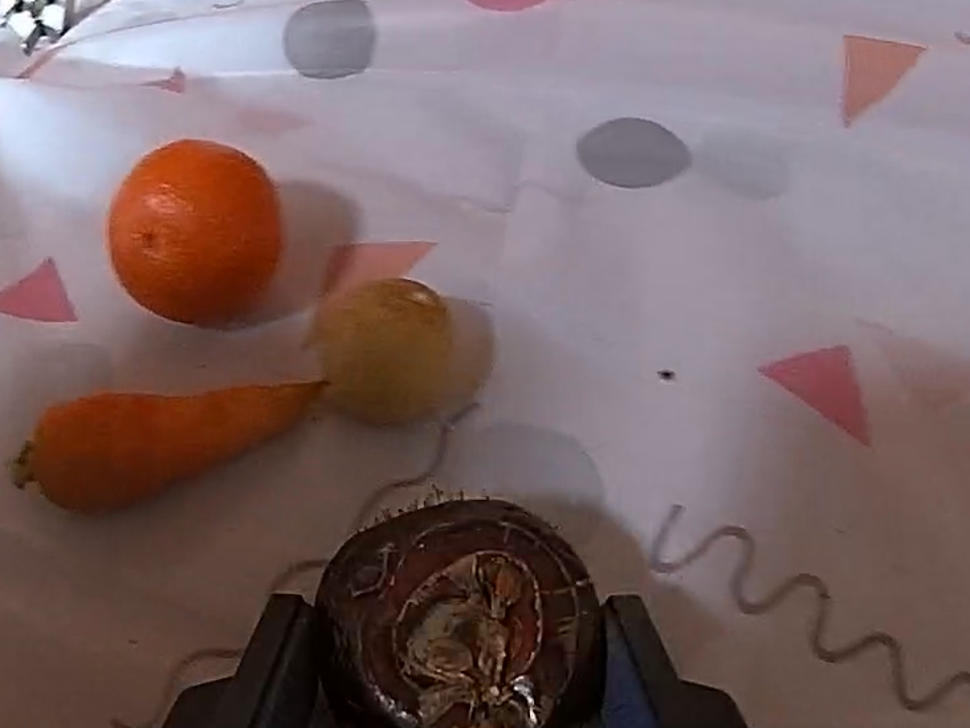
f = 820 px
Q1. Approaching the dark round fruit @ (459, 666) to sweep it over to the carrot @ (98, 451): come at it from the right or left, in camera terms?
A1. Right

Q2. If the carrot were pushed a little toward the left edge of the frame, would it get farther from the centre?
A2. Yes

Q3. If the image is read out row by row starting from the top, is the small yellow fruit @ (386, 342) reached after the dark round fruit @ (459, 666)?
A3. No

